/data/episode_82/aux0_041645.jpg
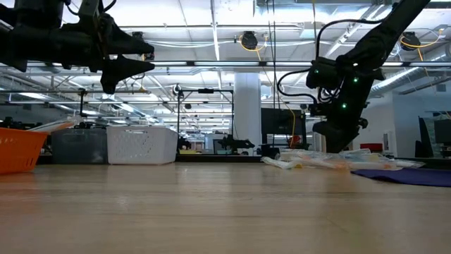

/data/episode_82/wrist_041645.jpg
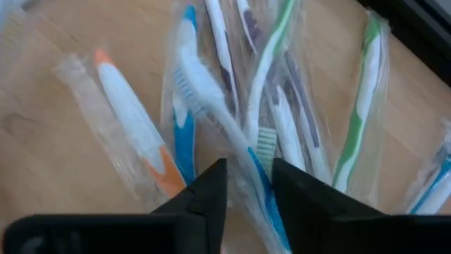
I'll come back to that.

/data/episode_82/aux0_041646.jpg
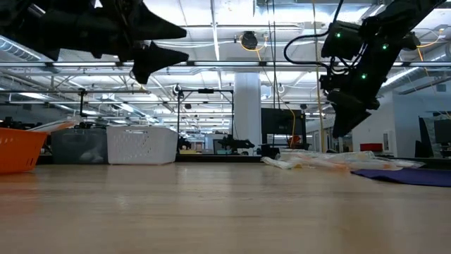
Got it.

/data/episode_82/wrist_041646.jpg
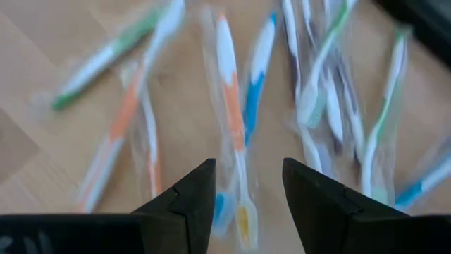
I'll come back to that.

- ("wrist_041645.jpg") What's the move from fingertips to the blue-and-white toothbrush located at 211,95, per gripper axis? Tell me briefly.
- 1.8 centimetres to the left, 3.1 centimetres up and 1.7 centimetres forward.
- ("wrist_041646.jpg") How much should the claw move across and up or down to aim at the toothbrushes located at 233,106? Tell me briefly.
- Slide 0.5 centimetres to the left and 0.8 centimetres up.
